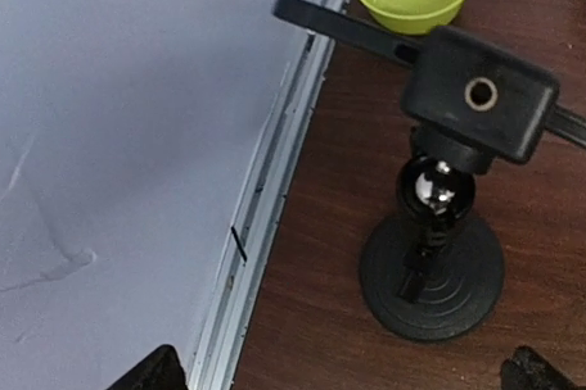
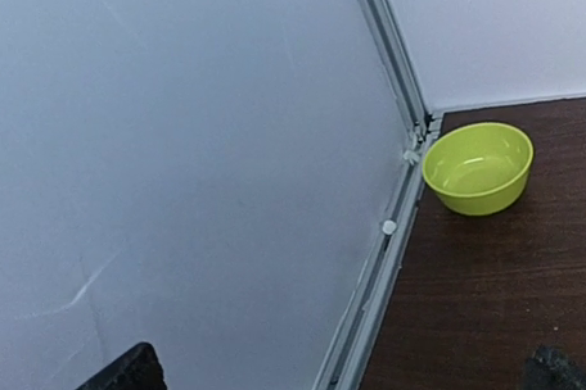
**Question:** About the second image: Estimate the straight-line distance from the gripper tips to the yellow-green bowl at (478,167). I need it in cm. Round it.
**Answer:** The yellow-green bowl at (478,167) is 39 cm away.

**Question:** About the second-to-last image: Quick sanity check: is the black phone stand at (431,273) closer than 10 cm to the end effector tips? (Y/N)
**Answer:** N

